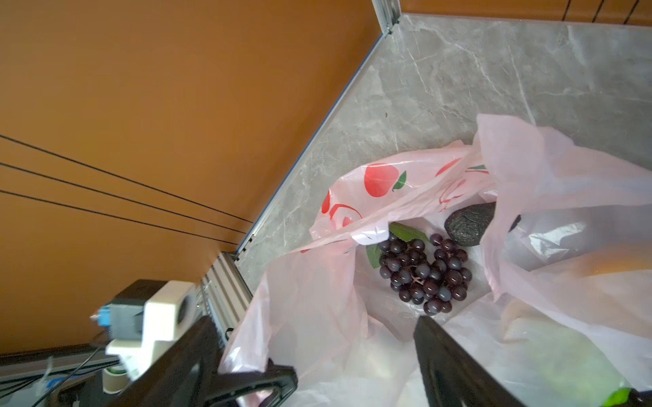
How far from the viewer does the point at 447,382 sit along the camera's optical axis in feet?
0.247

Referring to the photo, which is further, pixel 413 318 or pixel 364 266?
pixel 364 266

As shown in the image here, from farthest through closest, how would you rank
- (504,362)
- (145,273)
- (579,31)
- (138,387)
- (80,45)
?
(145,273)
(579,31)
(80,45)
(504,362)
(138,387)

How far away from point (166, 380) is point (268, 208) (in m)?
0.554

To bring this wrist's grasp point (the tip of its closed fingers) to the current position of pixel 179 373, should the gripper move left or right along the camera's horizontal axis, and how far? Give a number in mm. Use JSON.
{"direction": "left", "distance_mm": 41}

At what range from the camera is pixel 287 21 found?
450 millimetres

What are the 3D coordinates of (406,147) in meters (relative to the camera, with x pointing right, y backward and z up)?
(0.169, -0.439, 0.090)

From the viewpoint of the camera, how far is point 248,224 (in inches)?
25.07

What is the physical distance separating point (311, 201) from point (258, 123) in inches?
7.98

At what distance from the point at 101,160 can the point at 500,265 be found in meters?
0.534

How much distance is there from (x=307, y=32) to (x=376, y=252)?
0.444 m

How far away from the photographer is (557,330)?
199 millimetres

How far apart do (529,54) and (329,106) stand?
15.69 inches

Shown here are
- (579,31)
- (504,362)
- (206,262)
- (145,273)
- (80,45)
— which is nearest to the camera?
(504,362)

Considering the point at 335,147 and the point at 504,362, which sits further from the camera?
the point at 335,147

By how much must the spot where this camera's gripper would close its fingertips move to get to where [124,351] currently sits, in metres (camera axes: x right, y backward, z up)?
(-0.138, -0.069, -0.053)

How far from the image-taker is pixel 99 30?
30.5 cm

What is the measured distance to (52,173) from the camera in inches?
13.53

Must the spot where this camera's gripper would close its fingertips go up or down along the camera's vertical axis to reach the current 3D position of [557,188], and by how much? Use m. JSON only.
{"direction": "up", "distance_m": 0.055}

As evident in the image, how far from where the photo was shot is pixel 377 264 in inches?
14.58

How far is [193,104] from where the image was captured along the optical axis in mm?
415

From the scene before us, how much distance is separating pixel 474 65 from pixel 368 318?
1.524 feet

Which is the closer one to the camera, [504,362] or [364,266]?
[504,362]

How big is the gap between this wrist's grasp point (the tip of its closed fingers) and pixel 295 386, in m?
0.137

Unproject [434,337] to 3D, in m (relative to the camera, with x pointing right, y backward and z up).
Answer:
(0.041, -0.080, -0.046)

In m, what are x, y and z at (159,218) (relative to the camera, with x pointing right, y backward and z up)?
(-0.332, -0.477, -0.041)

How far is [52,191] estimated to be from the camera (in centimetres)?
35.4
